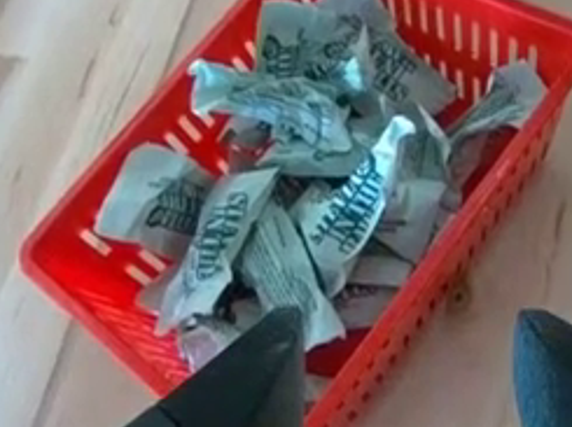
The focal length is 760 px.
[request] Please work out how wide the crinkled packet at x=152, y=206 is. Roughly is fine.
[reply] 3 centimetres.
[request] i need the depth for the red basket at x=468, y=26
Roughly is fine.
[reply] 24 centimetres.
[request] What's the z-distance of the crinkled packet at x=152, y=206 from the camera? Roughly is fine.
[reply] 24 centimetres.
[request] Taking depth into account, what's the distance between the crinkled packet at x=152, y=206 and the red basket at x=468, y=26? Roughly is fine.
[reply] 11 centimetres.
